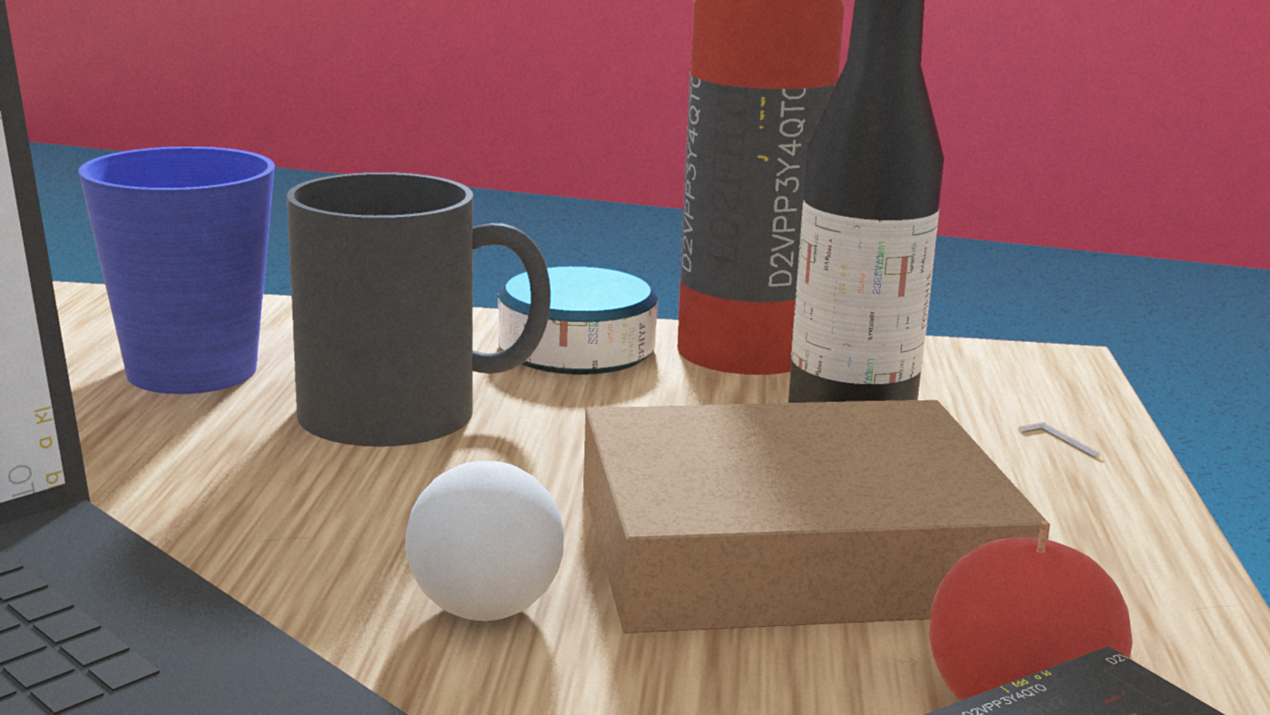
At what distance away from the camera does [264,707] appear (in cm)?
46.6

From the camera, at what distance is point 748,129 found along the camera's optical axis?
2.451 ft

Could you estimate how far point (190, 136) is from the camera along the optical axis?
4.366 m

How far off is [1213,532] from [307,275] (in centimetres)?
40.5

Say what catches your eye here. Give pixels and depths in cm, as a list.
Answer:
- ball (484,541): 51.3 cm
- cup (182,261): 70.5 cm

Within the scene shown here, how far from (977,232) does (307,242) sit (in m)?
3.361

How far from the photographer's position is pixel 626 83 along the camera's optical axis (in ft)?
13.032

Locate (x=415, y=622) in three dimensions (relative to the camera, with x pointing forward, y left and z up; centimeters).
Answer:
(54.1, 7.9, -9.5)

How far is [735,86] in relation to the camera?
2.436 feet

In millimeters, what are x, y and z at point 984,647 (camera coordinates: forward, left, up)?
(467, -108, -90)

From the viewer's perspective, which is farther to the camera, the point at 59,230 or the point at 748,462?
the point at 59,230

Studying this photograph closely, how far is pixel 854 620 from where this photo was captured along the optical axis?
1.807ft

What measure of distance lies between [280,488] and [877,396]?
0.264 meters

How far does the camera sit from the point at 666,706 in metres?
0.496

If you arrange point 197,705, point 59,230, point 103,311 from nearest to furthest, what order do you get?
point 197,705 → point 103,311 → point 59,230

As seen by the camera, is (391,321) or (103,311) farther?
(103,311)

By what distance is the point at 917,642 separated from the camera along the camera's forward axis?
21.28 inches

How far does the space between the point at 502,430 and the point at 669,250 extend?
9.732ft
